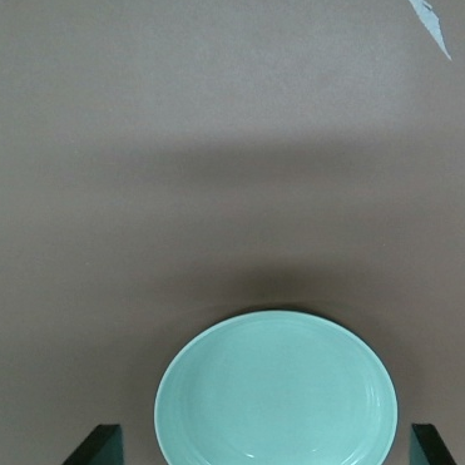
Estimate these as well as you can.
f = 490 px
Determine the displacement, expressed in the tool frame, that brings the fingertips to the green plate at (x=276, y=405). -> left: 0.9 centimeters; down: 9.1 centimeters; forward: 24.2 centimeters
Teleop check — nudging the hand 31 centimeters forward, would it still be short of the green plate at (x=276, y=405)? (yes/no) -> no
